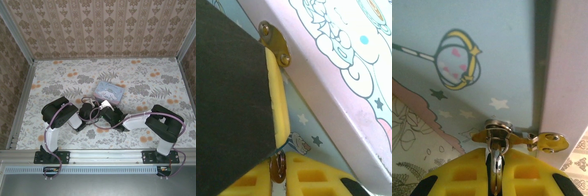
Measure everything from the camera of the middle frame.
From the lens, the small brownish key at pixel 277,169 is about 8.0 centimeters away.
